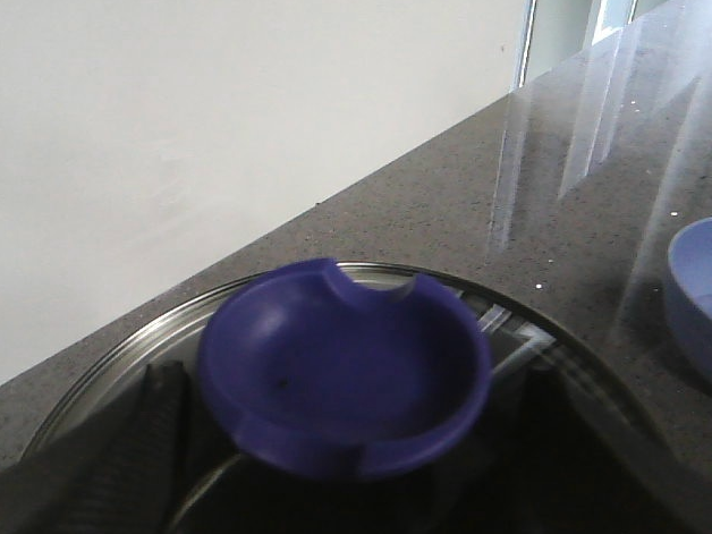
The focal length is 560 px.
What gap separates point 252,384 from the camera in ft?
0.405

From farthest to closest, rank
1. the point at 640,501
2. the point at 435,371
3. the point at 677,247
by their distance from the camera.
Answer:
the point at 677,247 > the point at 435,371 > the point at 640,501

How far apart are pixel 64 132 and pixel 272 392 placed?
256mm

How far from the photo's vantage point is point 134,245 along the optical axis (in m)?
0.375

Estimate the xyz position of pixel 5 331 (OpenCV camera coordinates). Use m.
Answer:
(-0.207, 0.038, 0.335)

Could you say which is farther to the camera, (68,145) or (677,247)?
(677,247)

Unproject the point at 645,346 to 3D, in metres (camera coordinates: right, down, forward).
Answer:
(0.196, 0.053, 0.382)

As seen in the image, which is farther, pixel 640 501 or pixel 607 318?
pixel 607 318

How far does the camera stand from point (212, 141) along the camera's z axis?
0.389 metres

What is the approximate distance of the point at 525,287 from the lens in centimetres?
43.0

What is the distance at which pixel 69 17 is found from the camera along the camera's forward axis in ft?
0.948

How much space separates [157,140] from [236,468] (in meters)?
0.259

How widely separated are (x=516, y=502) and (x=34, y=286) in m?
0.317

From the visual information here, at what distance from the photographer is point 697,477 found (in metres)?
0.074

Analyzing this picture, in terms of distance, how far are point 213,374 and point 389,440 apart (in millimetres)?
39

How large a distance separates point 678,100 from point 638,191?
0.838ft

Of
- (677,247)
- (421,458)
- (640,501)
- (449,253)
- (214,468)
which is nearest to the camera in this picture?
(640,501)

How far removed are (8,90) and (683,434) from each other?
412 millimetres

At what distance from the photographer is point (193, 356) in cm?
18.1

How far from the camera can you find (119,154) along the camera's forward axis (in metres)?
0.340

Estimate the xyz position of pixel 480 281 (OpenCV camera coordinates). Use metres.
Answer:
(0.096, 0.011, 0.434)

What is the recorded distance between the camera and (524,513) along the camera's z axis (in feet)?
0.354

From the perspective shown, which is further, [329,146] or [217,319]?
[329,146]
